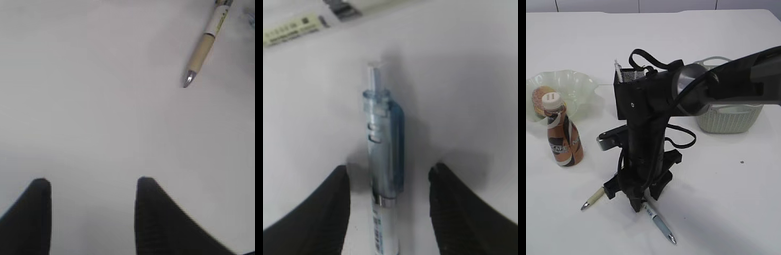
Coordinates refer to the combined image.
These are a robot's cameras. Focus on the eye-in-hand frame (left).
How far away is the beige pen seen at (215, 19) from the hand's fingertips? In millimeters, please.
275 millimeters.
